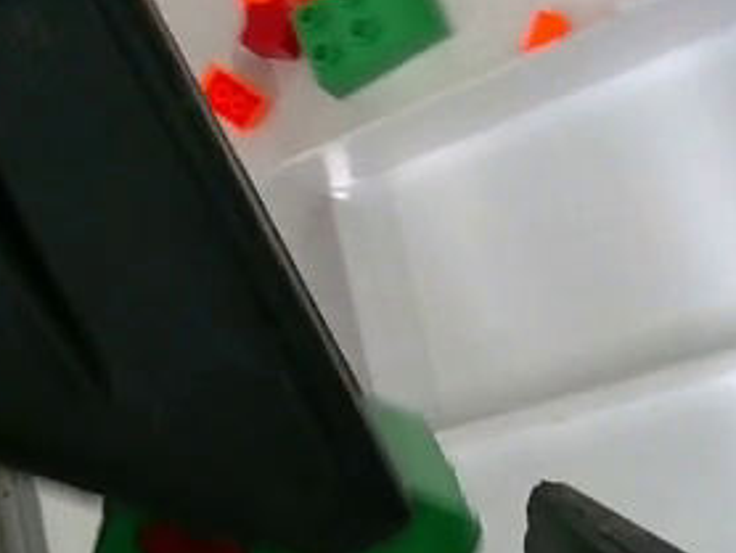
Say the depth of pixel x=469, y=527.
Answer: 12.4cm.
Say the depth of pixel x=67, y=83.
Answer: 9.9cm.
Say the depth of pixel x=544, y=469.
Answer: 33.7cm.
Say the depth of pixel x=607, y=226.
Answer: 34.2cm.
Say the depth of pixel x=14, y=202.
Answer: 10.1cm.
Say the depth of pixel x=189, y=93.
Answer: 9.7cm.
